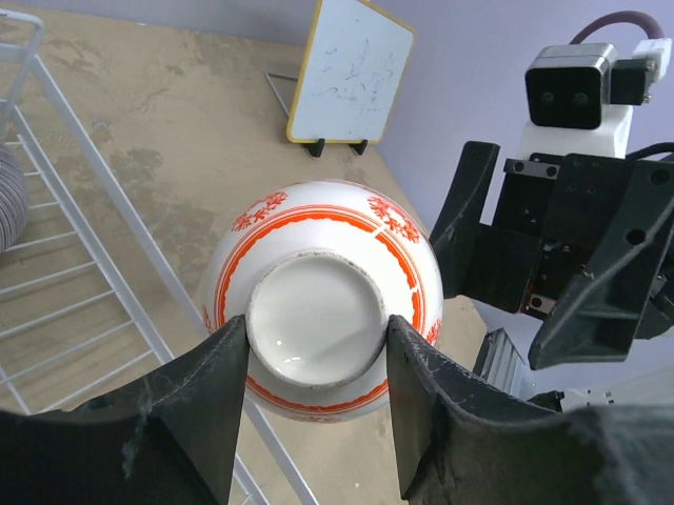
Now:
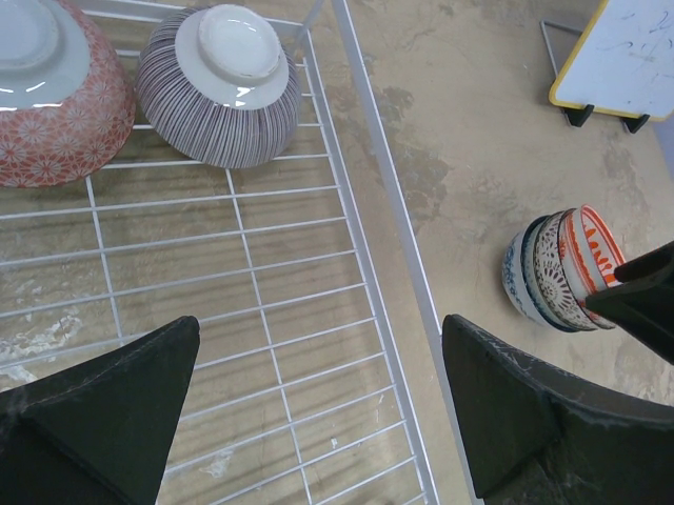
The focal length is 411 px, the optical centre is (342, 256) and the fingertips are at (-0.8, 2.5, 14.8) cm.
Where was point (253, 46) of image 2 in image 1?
out of view
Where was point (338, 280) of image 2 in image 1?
[126, 354]
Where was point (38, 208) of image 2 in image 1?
out of view
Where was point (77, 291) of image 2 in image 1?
out of view
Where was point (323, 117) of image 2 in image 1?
[60, 193]
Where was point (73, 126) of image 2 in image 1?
out of view
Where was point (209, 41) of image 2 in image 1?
out of view
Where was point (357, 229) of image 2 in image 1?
[130, 299]
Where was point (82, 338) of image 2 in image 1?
out of view
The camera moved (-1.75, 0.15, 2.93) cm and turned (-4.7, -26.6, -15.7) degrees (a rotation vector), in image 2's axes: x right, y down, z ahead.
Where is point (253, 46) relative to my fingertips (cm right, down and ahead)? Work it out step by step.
Match in image 1: out of view, so can't triangulate
Estimated depth ≈ 24.3 cm
Right of the camera ≈ -5.3 cm
Down from the camera ≈ -12.6 cm
From the fingertips = (right, down, depth) - fingertips = (-5.3, -12.6, 24.3) - (-0.8, 2.5, 14.8) = (-4.5, -15.1, 9.5) cm
Would the fingertips close on that exact spot? no
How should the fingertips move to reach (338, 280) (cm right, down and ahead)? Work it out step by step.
Match in image 1: (126, 354)
Lens distortion: small, but the point shifts too little to triangulate reliably
Estimated depth ≈ 35.2 cm
Right of the camera = (x - centre x) × depth / focal length = (338 - 342) × 35.2 / 411 = -0.3 cm
Down from the camera = (y - centre y) × depth / focal length = (280 - 256) × 35.2 / 411 = 2.1 cm
From the fingertips = (right, down, depth) - fingertips = (-0.3, 2.1, 35.2) - (-0.8, 2.5, 14.8) = (0.5, -0.4, 20.4) cm
Would the fingertips close on that exact spot? no
